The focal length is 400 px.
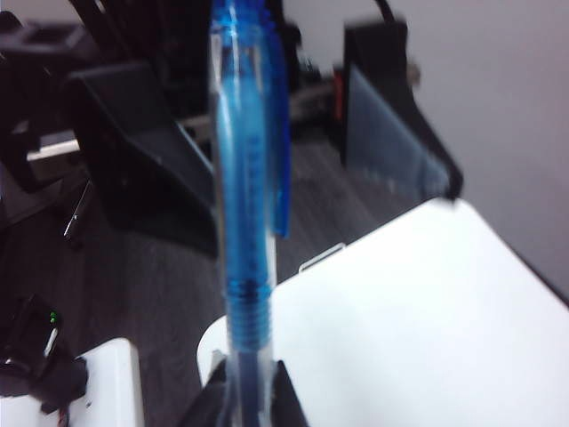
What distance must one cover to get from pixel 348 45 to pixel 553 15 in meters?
0.793

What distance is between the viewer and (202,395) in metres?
0.084

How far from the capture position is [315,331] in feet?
1.858

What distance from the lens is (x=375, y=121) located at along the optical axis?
155mm

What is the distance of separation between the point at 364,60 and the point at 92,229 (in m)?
2.302

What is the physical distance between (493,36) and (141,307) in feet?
4.965

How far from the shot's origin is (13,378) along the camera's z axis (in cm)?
42.5

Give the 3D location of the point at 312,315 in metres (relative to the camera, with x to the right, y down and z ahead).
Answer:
(0.033, 0.149, 0.585)

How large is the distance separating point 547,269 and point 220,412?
132.3cm

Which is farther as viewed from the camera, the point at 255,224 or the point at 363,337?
the point at 363,337

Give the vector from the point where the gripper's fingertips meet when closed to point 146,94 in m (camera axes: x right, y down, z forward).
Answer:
(-0.040, -0.077, 0.043)

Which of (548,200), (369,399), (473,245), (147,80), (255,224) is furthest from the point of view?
(548,200)

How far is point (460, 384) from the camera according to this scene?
462mm

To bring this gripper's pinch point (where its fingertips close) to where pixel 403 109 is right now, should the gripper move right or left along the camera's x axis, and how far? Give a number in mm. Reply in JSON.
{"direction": "right", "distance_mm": 48}

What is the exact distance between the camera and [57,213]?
2.424 m

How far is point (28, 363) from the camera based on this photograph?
1.406 feet

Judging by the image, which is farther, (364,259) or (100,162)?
(364,259)

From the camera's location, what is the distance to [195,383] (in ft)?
4.386

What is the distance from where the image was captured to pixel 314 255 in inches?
63.63

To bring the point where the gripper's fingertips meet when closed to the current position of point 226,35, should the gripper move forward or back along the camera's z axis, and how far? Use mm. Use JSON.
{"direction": "back", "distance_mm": 21}

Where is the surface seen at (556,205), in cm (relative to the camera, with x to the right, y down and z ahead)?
(65.3, -1.8, 99.5)

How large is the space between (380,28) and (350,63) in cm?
1.8

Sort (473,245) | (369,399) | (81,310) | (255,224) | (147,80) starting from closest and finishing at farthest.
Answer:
(255,224)
(147,80)
(369,399)
(473,245)
(81,310)

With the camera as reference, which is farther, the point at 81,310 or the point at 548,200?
the point at 81,310

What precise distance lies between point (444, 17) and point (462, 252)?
2.431 ft

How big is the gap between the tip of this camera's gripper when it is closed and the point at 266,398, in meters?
0.009

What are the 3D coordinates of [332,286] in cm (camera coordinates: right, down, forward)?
(6.4, 11.2, 61.1)
